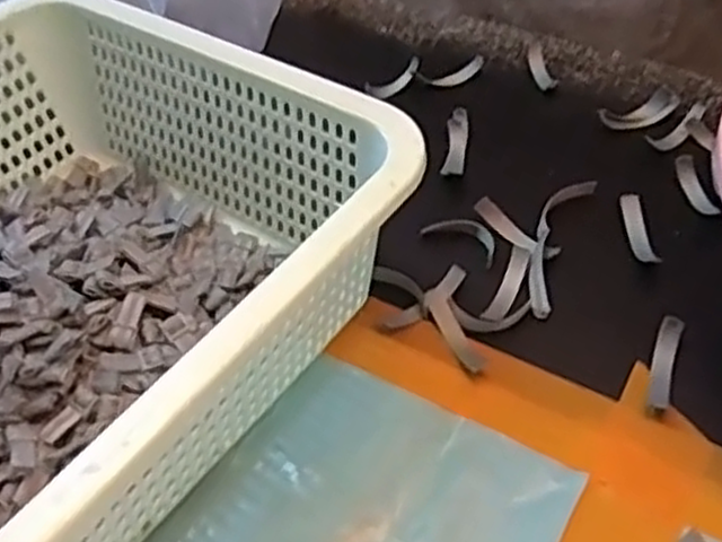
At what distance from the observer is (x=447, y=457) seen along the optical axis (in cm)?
36.7

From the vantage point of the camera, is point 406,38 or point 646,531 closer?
point 646,531

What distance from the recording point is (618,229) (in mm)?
445

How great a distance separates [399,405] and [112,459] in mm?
159

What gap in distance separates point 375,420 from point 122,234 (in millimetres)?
164

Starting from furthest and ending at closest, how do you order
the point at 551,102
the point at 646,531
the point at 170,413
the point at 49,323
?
the point at 551,102 → the point at 49,323 → the point at 646,531 → the point at 170,413

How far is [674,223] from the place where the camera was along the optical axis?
444 millimetres

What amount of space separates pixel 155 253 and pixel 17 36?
15.1 cm

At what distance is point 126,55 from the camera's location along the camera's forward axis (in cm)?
47.6

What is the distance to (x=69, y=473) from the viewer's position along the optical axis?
257 mm

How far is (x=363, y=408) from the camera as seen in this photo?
39.0cm

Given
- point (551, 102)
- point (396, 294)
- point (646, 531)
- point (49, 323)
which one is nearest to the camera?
point (646, 531)

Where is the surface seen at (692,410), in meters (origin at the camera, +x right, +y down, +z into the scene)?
(0.148, 0.062, 0.376)

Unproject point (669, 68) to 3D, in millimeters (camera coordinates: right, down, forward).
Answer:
(200, -131, 545)

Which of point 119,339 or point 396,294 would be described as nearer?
point 119,339

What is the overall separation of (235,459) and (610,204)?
0.239m

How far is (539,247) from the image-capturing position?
0.439 metres

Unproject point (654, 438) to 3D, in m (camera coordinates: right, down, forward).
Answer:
(0.128, 0.073, 0.367)

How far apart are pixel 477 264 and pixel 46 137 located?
263 mm

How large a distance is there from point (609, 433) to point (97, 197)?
0.996 feet

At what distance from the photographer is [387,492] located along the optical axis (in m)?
0.358

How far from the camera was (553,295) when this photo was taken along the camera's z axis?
1.383 feet

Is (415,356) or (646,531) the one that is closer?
(646,531)
